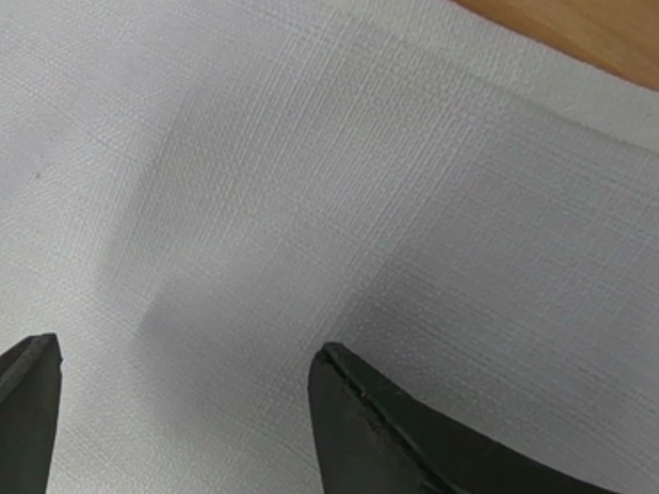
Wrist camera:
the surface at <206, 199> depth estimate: 16 centimeters
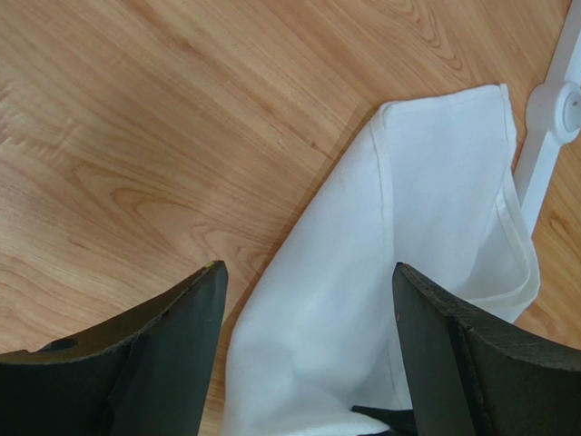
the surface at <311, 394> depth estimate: 25 centimeters
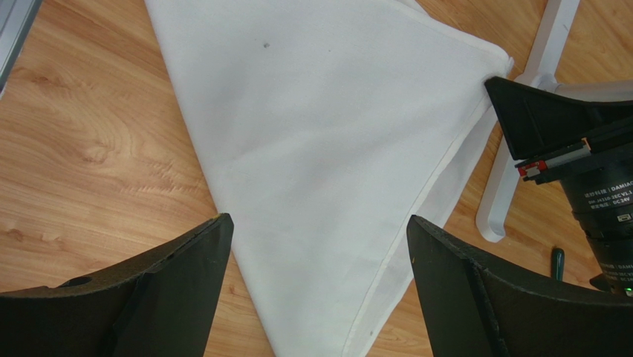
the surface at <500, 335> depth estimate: 7 centimeters
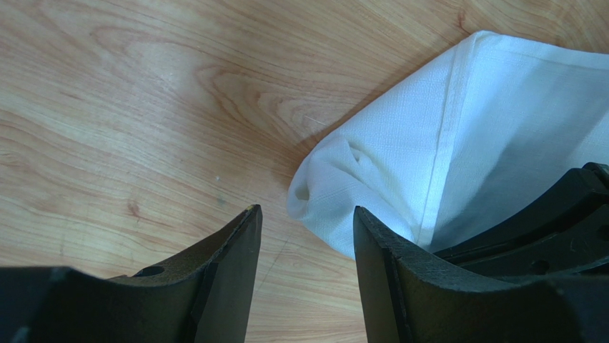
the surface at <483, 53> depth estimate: 18 centimeters
